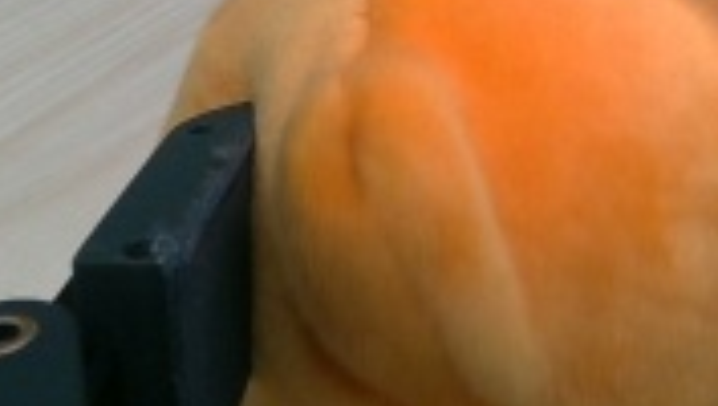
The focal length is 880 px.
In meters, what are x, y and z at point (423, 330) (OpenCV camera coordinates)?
(0.006, 0.011, 0.080)

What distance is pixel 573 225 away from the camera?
0.258ft

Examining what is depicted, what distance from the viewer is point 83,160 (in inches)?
10.48

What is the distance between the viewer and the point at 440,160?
3.06 inches

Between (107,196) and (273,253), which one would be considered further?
(107,196)

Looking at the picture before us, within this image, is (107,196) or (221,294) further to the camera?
(107,196)

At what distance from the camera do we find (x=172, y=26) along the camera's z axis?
0.314 meters

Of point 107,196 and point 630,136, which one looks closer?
point 630,136

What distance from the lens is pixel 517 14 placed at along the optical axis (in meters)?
0.081

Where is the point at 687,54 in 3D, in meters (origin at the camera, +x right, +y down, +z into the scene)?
(0.031, -0.014, 0.081)

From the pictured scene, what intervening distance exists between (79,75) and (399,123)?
238mm

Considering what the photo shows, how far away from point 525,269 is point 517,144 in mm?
11

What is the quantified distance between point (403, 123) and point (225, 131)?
0.81 inches

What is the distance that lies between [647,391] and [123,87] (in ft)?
0.785

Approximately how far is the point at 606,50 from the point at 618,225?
0.016m

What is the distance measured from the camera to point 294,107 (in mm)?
86

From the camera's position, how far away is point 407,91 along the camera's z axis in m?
0.079

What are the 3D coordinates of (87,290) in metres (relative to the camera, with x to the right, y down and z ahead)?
(-0.020, 0.006, 0.069)

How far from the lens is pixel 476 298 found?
78mm

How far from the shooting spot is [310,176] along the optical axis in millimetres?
81
